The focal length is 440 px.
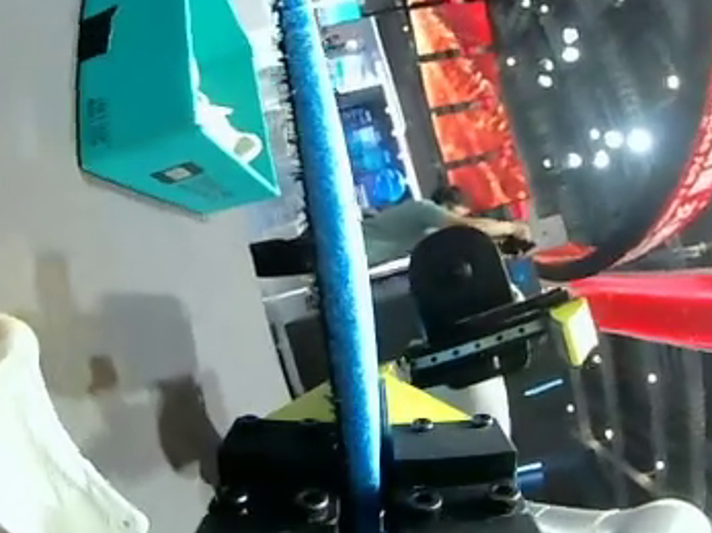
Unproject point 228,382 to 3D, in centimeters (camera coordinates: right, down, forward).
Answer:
(-20.0, 18.5, 64.9)

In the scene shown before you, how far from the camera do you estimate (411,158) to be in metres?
7.07

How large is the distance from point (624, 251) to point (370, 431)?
595.0 centimetres

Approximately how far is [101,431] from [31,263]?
15.3 cm

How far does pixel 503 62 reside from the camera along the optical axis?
681.5cm

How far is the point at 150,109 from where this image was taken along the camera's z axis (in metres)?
0.36

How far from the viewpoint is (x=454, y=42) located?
22.479 feet

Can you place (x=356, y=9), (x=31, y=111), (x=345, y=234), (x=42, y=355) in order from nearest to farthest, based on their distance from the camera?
(x=345, y=234)
(x=42, y=355)
(x=31, y=111)
(x=356, y=9)

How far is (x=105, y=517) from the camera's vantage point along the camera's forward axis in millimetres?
167

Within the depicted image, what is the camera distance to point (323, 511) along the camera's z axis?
66 millimetres

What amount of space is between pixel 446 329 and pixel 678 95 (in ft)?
17.88

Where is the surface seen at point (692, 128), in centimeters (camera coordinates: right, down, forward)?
(386.7, -149.2, 370.0)

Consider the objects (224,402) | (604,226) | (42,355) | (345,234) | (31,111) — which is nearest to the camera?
(345,234)

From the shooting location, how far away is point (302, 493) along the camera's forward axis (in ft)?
0.22

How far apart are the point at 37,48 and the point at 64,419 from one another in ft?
1.10

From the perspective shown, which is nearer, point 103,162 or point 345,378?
point 345,378

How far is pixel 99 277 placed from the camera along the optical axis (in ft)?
1.25

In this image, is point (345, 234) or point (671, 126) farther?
point (671, 126)

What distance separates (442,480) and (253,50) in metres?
0.82

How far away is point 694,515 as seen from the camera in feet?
1.02

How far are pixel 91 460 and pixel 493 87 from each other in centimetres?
782.5

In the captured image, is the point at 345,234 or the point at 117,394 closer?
the point at 345,234

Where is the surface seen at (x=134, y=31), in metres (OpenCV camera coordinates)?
(-0.239, -0.237, 0.364)
